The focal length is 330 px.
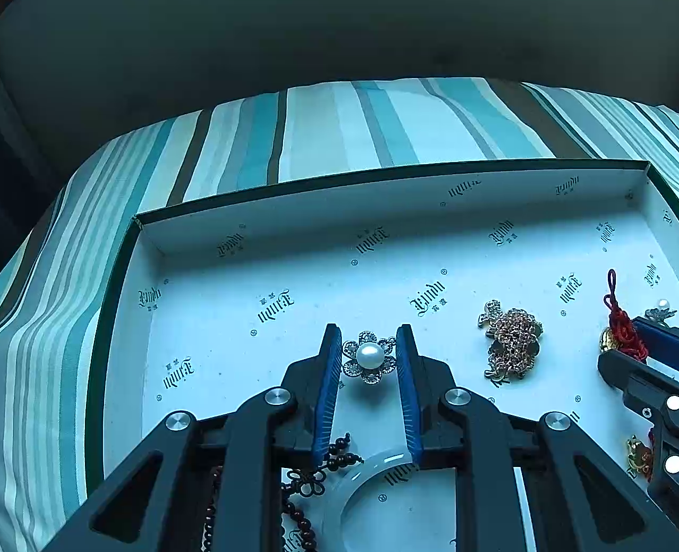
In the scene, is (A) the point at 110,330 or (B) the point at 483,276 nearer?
(A) the point at 110,330

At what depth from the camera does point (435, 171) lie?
0.149m

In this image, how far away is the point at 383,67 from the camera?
1.590ft

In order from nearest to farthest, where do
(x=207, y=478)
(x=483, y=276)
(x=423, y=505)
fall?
(x=207, y=478), (x=423, y=505), (x=483, y=276)

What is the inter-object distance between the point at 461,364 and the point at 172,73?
0.603 m

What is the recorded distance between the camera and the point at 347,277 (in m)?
0.159

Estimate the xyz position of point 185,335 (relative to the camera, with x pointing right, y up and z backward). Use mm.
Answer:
(-79, -31, -151)

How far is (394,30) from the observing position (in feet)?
1.392

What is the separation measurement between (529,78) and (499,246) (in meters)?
0.593

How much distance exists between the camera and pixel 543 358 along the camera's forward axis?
0.125 metres

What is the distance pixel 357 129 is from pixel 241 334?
0.170 meters

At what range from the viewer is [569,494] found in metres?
0.041

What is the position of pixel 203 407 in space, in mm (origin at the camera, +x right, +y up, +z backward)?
(-63, -60, -131)

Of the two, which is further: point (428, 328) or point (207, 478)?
point (428, 328)

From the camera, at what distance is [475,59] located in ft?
1.541

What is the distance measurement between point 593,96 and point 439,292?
1.292 ft

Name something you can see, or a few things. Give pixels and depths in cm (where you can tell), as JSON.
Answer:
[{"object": "white tray", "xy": [391, 172], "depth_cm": 14.9}, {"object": "pearl flower brooch", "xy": [370, 356], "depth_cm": 12.1}, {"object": "dark bead bracelet", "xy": [301, 523]}, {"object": "red charm", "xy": [622, 323], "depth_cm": 11.0}]

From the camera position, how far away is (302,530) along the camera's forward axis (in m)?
0.097
